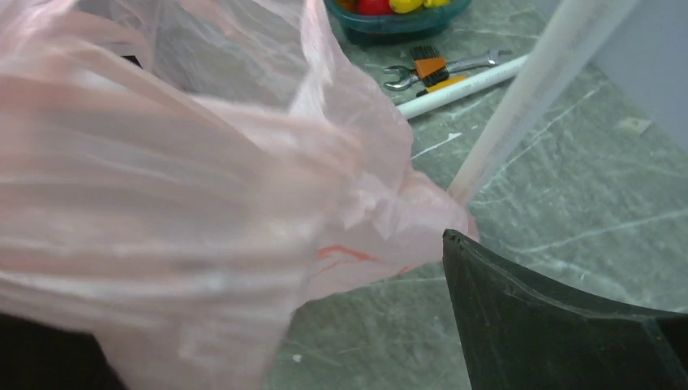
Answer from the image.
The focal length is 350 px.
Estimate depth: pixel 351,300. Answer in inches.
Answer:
18.1 in
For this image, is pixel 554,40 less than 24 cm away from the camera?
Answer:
yes
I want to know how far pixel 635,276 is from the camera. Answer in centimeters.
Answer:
45.7 cm
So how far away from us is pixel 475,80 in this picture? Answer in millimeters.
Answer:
552 mm
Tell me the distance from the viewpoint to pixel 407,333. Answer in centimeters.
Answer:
44.2 cm
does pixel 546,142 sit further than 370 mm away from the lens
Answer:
yes
